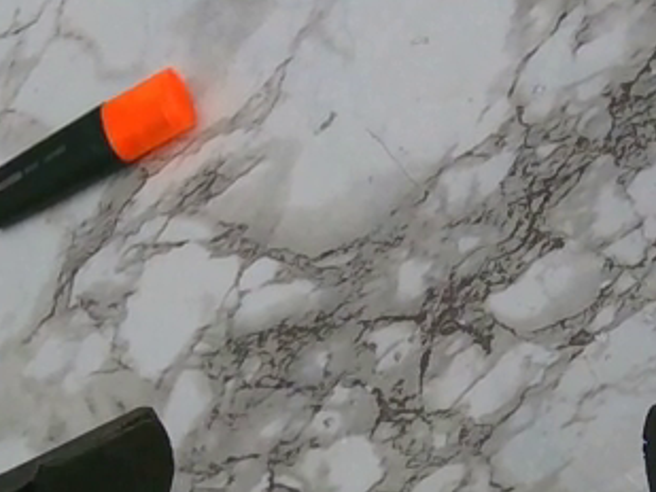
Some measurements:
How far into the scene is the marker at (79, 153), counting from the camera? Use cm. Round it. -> 35 centimeters from the camera.
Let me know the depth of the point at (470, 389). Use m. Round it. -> The depth is 0.27 meters.
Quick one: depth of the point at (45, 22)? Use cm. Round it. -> Somewhere near 40 centimeters.
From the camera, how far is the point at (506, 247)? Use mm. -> About 279 millimeters from the camera.
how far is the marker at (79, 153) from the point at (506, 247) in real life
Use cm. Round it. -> My estimate is 18 centimeters.
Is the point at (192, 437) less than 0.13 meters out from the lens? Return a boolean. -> False
